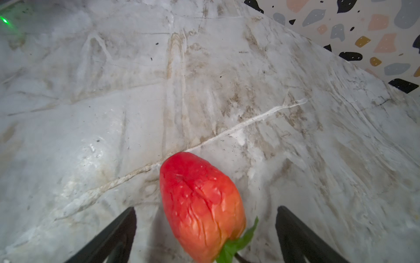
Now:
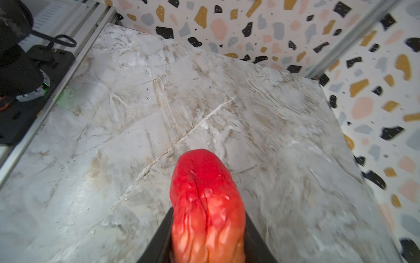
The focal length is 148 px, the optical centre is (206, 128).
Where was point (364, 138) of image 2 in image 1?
out of view
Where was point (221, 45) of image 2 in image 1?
[292, 21]
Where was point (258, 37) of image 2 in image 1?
[362, 17]
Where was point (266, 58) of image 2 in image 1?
[360, 57]
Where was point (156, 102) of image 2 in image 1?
[164, 70]
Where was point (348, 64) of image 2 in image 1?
out of view
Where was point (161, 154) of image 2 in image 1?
[134, 171]
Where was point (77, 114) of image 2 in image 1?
[15, 46]
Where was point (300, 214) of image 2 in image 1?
out of view
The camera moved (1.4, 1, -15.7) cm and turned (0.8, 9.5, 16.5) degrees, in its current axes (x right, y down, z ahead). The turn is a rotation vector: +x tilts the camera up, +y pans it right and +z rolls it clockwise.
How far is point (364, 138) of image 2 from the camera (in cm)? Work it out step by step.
Same point in image 1: out of view, so can't triangulate
Estimated depth ≈ 42.0 cm
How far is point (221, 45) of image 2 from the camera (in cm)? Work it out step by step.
Same point in image 1: (292, 21)
Lens distortion: small, but non-square pixels can throw off triangulation
Estimated depth ≈ 52.0 cm
